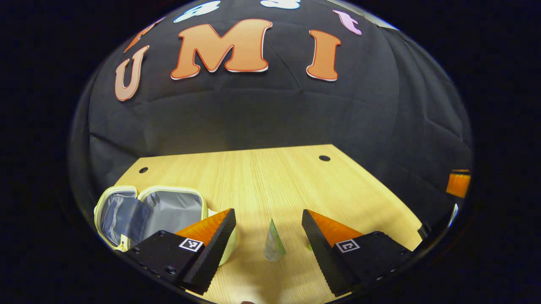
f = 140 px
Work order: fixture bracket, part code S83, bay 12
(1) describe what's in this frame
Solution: A gripper with two orange-and-black fingers is over a light wood table with a small pointed greenish object between them and an open zip case to the left, in front of a dark cloth with colourful letters on it.
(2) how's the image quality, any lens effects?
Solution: strong fisheye distortion, dark corners, slightly soft
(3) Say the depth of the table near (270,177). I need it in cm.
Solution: 44.5 cm
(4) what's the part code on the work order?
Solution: S83
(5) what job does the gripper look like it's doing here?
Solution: reaching for a small tabletop object
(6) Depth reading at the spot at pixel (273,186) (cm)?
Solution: 40.5 cm
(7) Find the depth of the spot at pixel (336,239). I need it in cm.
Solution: 7.5 cm
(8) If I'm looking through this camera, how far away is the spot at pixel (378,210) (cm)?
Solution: 28.5 cm
